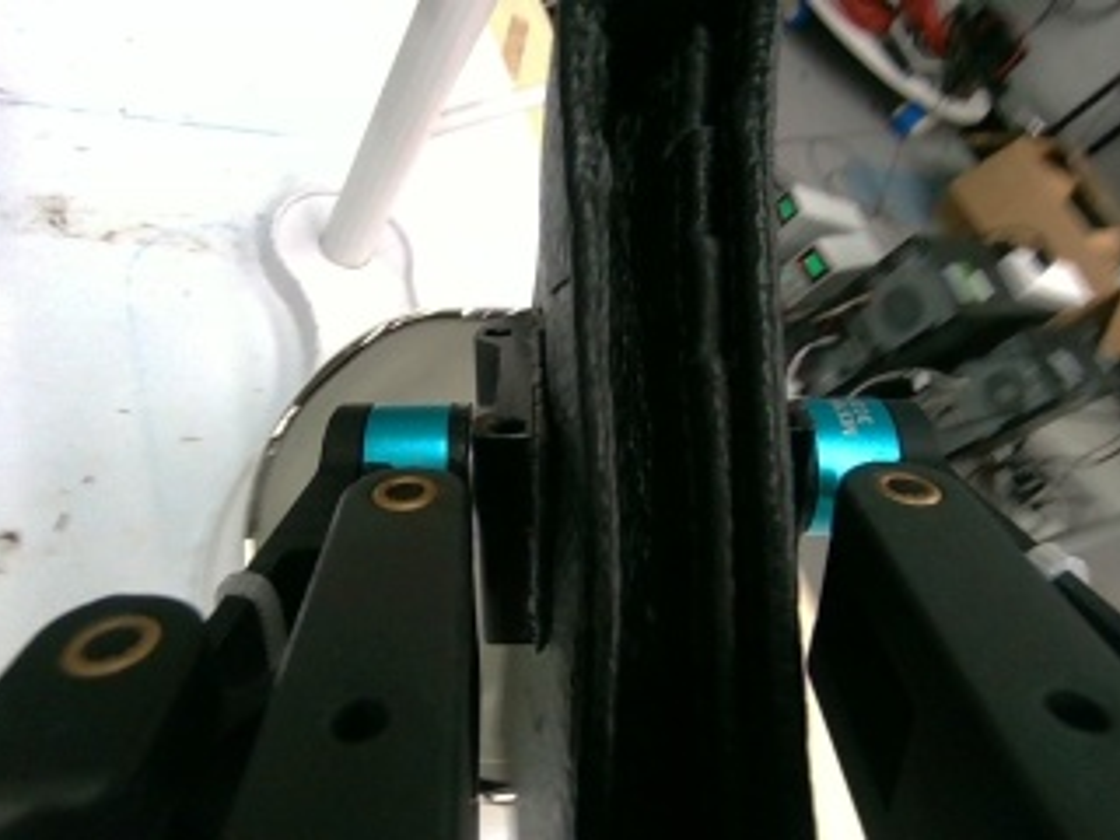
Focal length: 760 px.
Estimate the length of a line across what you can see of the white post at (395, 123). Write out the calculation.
True size ≈ 1.8 cm
Opposite edges: (376, 114), (426, 138)
Size in pixels = √((426 − 376)² + (138 − 114)²) = 55 px
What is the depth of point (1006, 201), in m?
2.087
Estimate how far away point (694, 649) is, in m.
0.069
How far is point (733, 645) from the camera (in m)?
0.067
